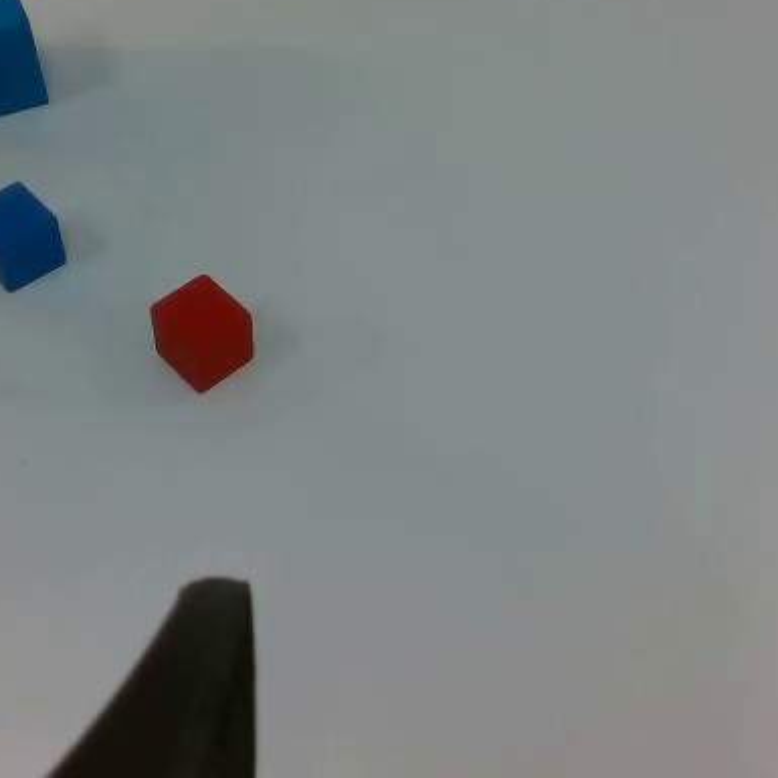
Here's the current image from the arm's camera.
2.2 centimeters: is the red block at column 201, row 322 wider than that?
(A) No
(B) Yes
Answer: B
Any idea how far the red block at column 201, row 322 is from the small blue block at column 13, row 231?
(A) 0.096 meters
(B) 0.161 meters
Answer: A
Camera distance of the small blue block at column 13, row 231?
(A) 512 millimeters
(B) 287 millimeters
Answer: A
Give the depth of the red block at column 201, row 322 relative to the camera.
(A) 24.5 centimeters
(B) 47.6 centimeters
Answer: B
